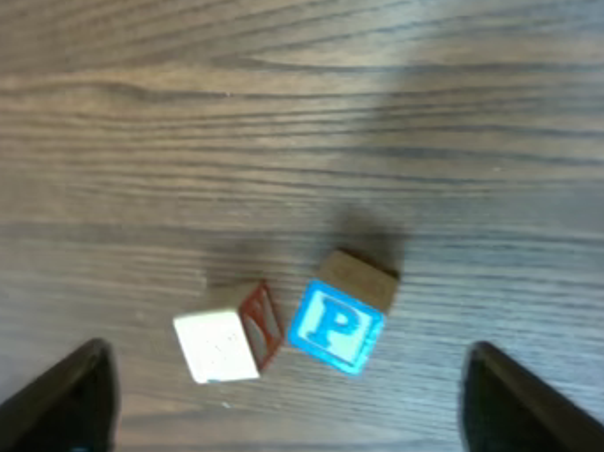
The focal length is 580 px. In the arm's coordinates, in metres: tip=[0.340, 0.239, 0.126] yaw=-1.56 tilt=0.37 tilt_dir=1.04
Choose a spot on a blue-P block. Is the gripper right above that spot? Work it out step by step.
Blue-P block: pixel (336, 329)
Going straight down, the gripper lands at: (400, 175)
Error right in the picture ≈ -0.016 m
Error up in the picture ≈ -0.050 m
Picture right, in the arm's axes = (cos(yaw), sin(yaw)) = (cos(-1.56), sin(-1.56)) = (0.011, -1.000)
Picture up, in the arm's axes = (-sin(yaw), cos(yaw)) = (1.000, 0.011)
Move = error right · picture right + error up · picture up = -0.016 · (0.011, -1.000) + (-0.050) · (1.000, 0.011) = (-0.050, 0.015) m
New position = tip + move = (0.340, 0.239) + (-0.050, 0.015) = (0.290, 0.254) m
Distance to move = √((-0.050)² + 0.015²) = 0.052 m
Lined up (within 0.02 m)? 0.052 ≥ 0.02, so no
